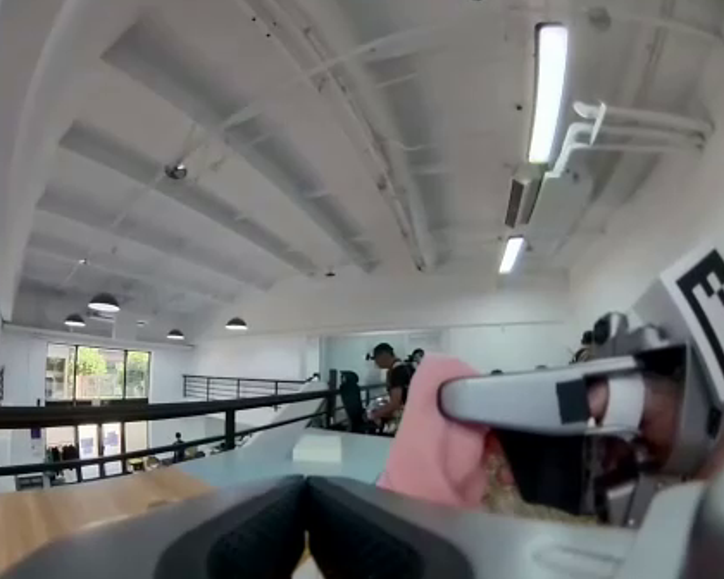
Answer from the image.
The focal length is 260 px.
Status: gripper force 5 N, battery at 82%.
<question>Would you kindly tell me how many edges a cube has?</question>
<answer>A cube has twelve edges.</answer>
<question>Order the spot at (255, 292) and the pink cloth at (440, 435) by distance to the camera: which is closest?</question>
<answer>pink cloth at (440, 435)</answer>
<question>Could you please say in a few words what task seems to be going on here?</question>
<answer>Handling a pink cloth</answer>
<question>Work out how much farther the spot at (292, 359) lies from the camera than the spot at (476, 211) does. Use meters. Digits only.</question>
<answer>2.22</answer>
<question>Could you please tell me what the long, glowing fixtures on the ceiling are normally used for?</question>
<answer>They are normally used to light up a room.</answer>
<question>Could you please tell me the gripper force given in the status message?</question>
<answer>The gripper force is 5 N.</answer>
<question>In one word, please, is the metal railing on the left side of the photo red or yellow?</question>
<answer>Black</answer>
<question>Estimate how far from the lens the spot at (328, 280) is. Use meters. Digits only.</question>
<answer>6.65</answer>
